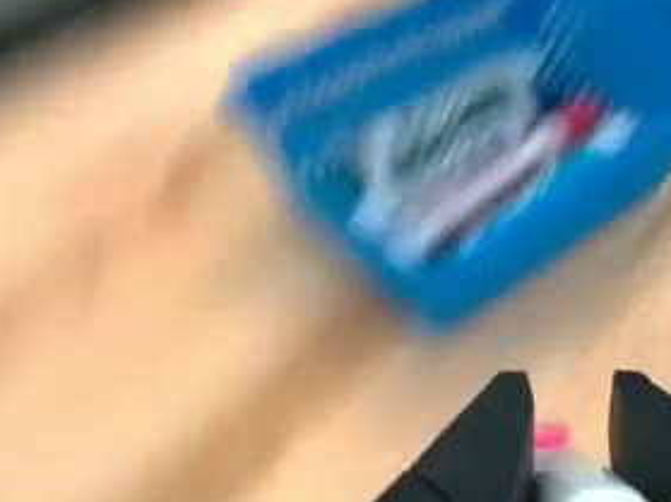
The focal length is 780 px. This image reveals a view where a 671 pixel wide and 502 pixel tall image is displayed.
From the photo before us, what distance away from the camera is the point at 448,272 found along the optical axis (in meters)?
0.231

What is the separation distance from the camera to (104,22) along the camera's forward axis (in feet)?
1.337

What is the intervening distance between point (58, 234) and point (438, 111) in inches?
6.03

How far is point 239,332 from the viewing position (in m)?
0.283

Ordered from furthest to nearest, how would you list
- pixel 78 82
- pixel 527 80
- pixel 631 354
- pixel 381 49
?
pixel 78 82 > pixel 527 80 > pixel 381 49 > pixel 631 354

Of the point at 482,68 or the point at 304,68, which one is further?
the point at 482,68

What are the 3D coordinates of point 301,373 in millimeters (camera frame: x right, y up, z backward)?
(-10, -41, -270)

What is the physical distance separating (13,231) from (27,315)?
0.043 m

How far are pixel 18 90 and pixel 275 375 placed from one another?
19.6 cm

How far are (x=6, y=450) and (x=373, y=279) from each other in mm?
126

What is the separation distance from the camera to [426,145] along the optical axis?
1.018ft

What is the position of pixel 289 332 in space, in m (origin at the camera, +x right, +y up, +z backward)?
(-0.015, -0.029, -0.281)

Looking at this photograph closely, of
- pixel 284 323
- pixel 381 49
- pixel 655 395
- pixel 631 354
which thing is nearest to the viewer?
pixel 655 395

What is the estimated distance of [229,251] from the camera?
309 mm

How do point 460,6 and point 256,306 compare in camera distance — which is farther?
point 460,6

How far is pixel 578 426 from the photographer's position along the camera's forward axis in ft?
0.801

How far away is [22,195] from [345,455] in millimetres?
174

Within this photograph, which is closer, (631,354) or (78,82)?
(631,354)

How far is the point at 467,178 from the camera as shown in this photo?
296 millimetres

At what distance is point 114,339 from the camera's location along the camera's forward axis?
11.32 inches

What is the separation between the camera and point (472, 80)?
1.083ft

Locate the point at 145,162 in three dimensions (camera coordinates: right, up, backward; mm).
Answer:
(-75, 36, -344)

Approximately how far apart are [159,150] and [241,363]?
0.116 meters
